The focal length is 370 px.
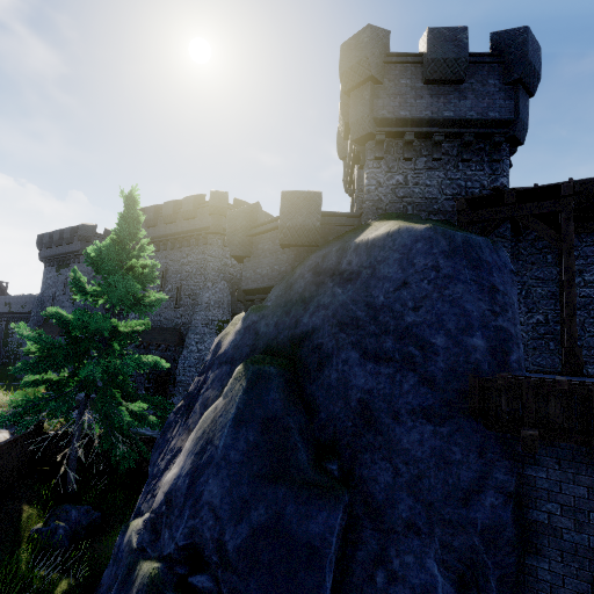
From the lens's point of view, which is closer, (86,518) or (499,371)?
(499,371)

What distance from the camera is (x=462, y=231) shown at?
9.86 m

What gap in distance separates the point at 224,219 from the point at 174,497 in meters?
23.7

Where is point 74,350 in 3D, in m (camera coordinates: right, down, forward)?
(-7.32, 1.77, 12.30)

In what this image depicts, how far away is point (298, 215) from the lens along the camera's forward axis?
485 inches

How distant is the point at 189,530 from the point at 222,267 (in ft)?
77.5

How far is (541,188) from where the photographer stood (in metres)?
10.2

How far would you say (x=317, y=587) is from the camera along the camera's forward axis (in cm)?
618

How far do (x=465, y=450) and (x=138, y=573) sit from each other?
265 inches

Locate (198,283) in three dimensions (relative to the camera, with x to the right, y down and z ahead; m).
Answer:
(-7.64, -1.06, 29.08)

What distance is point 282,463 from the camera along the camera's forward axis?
289 inches

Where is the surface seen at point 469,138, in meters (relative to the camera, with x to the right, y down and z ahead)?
(5.92, -5.44, 12.67)

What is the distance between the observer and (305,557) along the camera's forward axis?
6.43m

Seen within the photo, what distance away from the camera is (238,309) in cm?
2883

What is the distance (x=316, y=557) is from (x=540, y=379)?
511cm

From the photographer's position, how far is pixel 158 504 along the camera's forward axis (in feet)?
26.3

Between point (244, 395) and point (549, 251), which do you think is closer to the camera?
point (244, 395)

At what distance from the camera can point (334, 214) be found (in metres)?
12.8

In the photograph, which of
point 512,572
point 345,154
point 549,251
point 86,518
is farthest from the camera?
point 345,154

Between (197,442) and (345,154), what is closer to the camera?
(197,442)

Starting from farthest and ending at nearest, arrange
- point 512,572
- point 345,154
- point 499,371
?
point 345,154 > point 499,371 > point 512,572

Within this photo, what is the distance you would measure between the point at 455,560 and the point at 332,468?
99.9 inches

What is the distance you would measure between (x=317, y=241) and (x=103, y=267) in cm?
736
